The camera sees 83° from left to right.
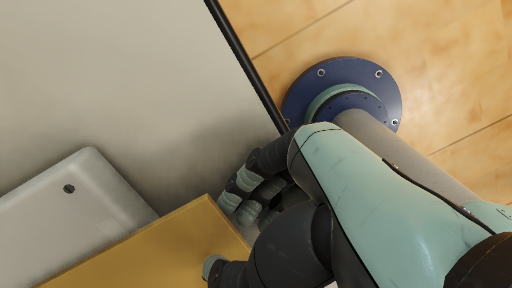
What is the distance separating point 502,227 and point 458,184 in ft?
0.582

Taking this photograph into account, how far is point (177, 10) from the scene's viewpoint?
0.159 m

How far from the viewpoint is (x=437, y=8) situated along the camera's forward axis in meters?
1.013

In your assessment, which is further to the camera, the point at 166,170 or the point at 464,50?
the point at 464,50

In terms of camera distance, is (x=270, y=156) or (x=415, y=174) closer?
(x=270, y=156)

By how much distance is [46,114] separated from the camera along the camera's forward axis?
0.177 m

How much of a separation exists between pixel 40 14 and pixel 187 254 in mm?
161

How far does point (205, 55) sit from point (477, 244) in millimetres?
152

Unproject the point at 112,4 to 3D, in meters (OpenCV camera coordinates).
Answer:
(-0.077, -0.075, 0.155)

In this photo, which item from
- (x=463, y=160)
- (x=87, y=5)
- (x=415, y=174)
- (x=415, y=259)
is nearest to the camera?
(x=415, y=259)

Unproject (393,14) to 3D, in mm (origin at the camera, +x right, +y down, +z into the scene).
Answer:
(480, -452, 1008)

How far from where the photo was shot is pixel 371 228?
0.078 meters

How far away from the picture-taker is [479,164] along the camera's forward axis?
131.9cm

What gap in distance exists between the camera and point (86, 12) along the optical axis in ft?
0.511

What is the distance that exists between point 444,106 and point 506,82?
253 mm

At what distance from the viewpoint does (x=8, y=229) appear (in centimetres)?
17.5

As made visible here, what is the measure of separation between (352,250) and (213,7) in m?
0.143

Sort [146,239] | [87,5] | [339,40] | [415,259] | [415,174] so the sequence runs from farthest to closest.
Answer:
[339,40]
[415,174]
[146,239]
[87,5]
[415,259]

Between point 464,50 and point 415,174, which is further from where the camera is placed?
point 464,50

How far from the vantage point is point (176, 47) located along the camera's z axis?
167 millimetres

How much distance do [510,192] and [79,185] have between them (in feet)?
6.041

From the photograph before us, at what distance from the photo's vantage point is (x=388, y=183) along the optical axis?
89 millimetres

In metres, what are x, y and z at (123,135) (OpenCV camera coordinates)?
(-0.086, -0.006, 0.187)
